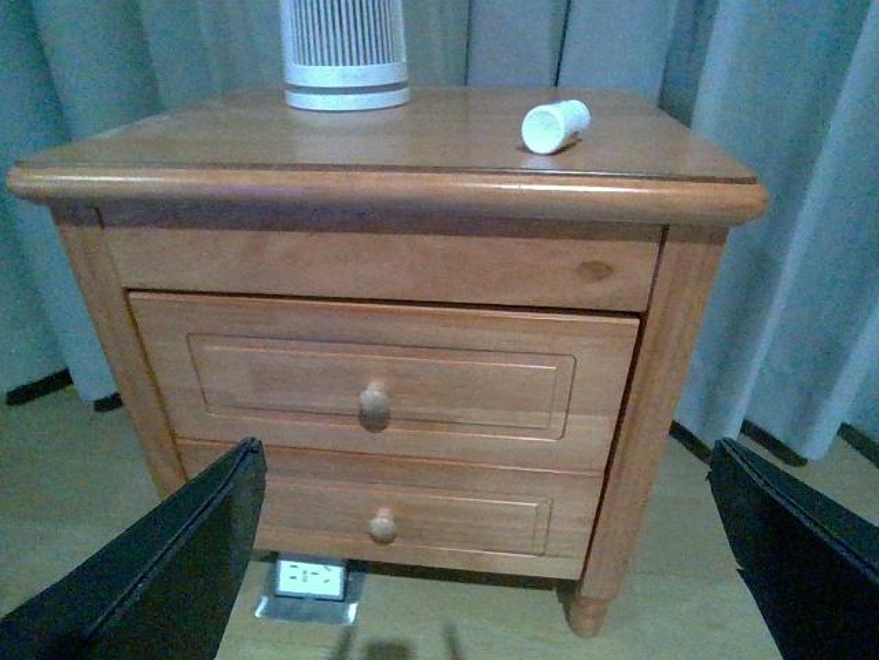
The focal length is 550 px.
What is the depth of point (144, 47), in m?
0.707
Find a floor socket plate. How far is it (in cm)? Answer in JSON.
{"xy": [309, 579], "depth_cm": 61.5}
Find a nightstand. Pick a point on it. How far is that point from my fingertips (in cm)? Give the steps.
Where the fingertips would meet: pixel (482, 459), depth ~ 10.0 cm
Nightstand: pixel (414, 263), depth ~ 36.4 cm
Forward = object depth - fingertip depth = 36.4 - 10.0 = 26.4 cm
Right of the fingertips ~ -2.5 cm
Down from the fingertips ~ -7.1 cm
Distance = sqrt(forward**2 + right**2 + down**2) = sqrt(26.4**2 + (-2.5)**2 + (-7.1)**2) = 27.5 cm
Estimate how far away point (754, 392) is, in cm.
82.7
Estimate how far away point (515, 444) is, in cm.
44.5
